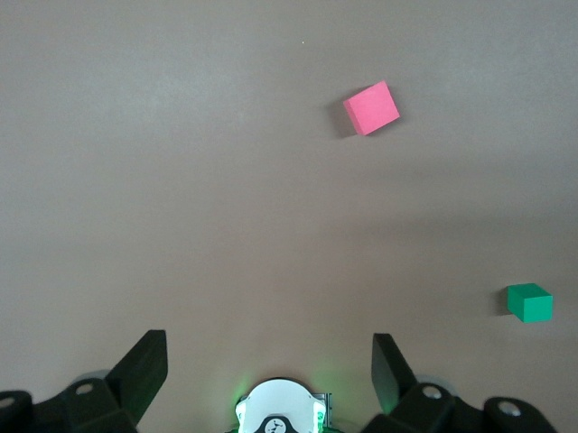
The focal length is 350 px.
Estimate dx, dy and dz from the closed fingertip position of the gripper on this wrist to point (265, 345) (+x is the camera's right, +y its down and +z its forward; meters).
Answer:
(-0.042, 0.190, 0.537)

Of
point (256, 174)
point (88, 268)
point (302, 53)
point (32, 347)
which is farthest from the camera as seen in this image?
point (32, 347)

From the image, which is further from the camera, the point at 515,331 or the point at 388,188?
the point at 515,331

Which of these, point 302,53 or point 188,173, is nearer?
point 302,53

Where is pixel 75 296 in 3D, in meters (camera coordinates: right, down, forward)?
(-0.425, 0.149, 0.682)

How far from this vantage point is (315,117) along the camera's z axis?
583 millimetres

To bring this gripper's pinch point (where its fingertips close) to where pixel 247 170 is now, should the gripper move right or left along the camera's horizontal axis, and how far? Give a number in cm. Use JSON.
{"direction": "left", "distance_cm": 6.6}

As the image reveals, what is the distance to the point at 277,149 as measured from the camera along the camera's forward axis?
0.598m

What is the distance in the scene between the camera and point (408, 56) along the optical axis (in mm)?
554

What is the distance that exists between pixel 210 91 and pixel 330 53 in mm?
204

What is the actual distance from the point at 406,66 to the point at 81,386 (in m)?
0.595

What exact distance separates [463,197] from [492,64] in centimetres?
21.7

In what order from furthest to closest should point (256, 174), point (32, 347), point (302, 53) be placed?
1. point (32, 347)
2. point (256, 174)
3. point (302, 53)

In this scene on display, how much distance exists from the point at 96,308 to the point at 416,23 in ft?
2.532

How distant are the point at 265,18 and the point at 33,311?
0.704 meters

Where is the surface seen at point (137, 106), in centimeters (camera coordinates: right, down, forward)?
(-25.9, -19.1, 58.4)

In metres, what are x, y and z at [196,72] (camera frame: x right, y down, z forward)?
(-0.156, -0.241, 0.568)

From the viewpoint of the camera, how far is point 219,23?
1.798 feet

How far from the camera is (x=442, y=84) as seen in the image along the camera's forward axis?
1.851 ft

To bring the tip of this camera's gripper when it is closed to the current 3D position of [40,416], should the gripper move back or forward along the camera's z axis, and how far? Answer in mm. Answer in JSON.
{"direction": "back", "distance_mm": 64}

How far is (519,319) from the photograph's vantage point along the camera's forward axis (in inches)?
24.75

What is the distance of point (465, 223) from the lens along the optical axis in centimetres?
62.5

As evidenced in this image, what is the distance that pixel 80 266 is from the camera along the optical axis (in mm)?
665

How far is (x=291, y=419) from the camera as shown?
0.655 m

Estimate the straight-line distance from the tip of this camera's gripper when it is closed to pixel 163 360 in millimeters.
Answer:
47

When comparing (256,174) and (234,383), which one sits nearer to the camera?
(256,174)

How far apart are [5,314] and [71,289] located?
0.505ft
